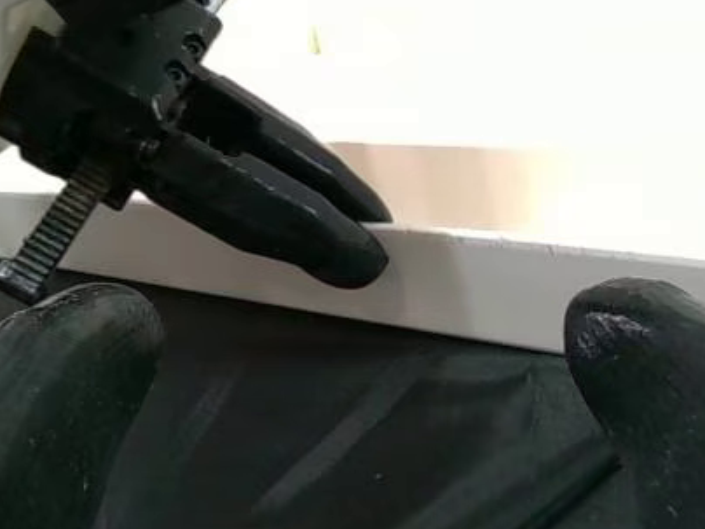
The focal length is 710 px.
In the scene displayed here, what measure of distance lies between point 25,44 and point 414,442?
0.129m

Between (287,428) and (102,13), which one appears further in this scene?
(287,428)

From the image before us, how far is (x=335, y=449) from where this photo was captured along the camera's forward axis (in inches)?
7.09

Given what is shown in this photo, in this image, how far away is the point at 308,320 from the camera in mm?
221

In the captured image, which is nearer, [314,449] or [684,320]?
[684,320]

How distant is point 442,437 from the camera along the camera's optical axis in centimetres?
17.7

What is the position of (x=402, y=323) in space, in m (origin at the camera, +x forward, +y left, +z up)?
(0.208, -0.014, -0.017)

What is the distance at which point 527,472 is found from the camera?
0.164 meters

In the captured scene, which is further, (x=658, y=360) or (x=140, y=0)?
(x=140, y=0)

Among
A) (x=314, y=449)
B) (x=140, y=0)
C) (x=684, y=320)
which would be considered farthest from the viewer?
(x=314, y=449)

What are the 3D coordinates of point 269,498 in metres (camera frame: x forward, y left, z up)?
(0.171, 0.020, -0.057)

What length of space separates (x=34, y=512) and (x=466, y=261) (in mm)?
137

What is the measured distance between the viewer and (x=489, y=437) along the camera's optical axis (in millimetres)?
174

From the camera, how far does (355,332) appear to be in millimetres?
214

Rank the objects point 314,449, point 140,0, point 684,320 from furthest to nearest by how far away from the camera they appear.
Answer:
point 314,449
point 140,0
point 684,320

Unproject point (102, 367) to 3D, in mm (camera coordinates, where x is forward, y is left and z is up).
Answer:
(79, 29, -12)

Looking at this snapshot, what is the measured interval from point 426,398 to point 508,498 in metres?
0.036

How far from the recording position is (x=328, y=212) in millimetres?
176

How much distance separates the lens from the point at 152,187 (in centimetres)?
17.3

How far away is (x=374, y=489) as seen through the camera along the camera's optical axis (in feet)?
0.551

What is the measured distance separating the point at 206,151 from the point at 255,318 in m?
0.071

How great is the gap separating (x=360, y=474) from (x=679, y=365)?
107 mm
